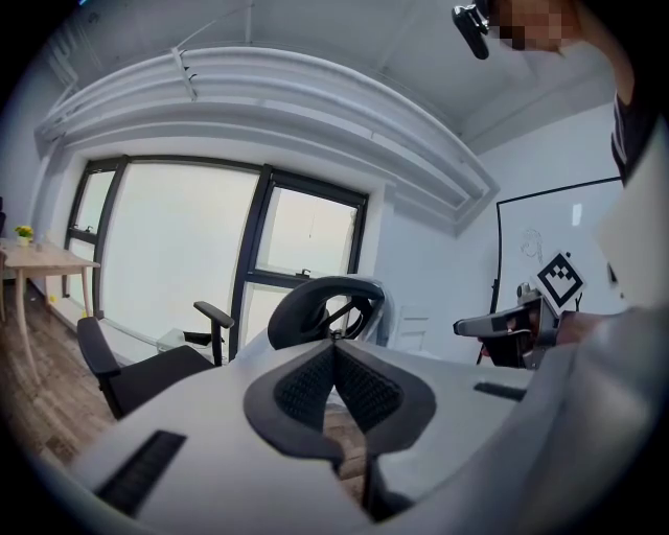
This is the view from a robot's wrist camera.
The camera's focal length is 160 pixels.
camera-nearest of the point at (354, 243) and the point at (435, 132):
the point at (435, 132)
the point at (469, 173) camera range:
1006 millimeters
farther from camera (the point at (462, 301) vs the point at (350, 283)):
the point at (462, 301)
the point at (350, 176) distance from lens:
1160 millimeters
the point at (282, 168) camera range:
1159 millimeters
